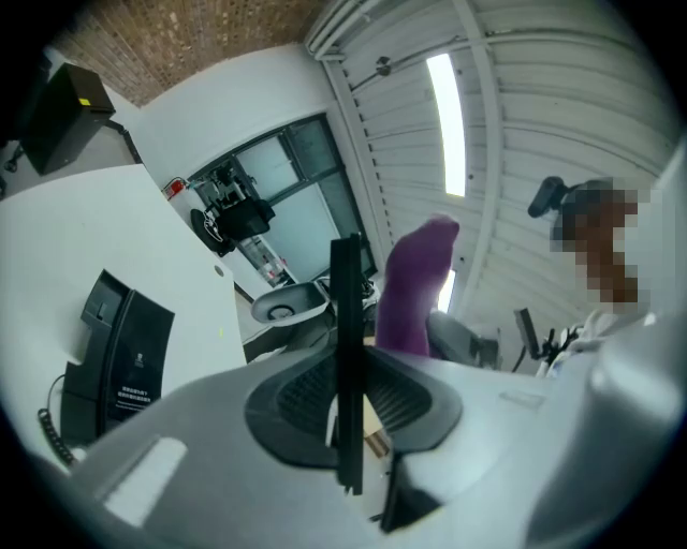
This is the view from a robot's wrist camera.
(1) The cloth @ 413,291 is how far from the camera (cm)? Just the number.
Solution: 11.4
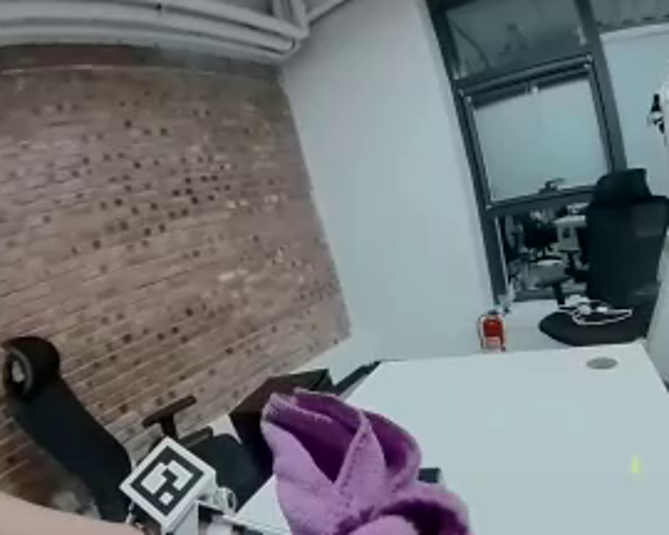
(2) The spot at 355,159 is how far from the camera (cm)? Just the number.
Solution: 261.7
